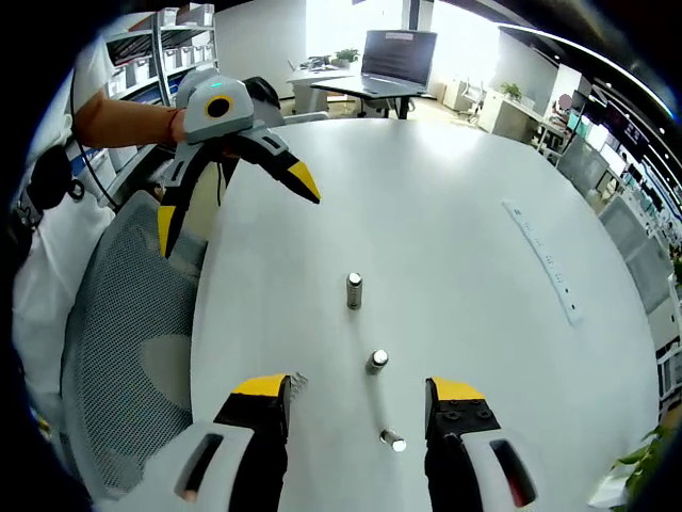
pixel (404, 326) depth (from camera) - 25.0cm.
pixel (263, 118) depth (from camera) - 90.4cm.
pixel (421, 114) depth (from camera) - 272.2cm.
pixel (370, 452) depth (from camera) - 17.3cm.
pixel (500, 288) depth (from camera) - 27.9cm.
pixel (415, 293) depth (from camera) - 27.3cm.
